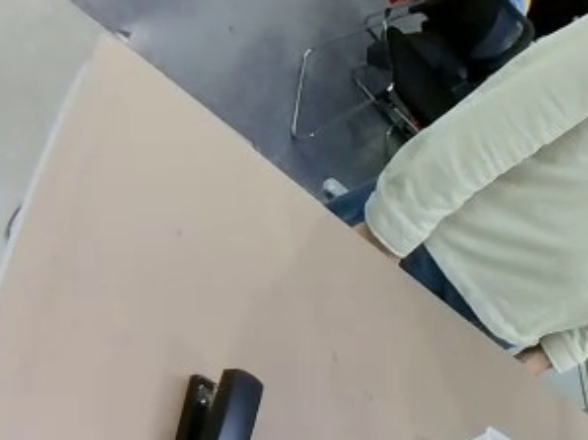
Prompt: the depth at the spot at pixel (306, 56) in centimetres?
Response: 281 cm

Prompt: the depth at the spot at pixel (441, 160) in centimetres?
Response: 82 cm

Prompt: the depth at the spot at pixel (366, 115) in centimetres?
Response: 299 cm

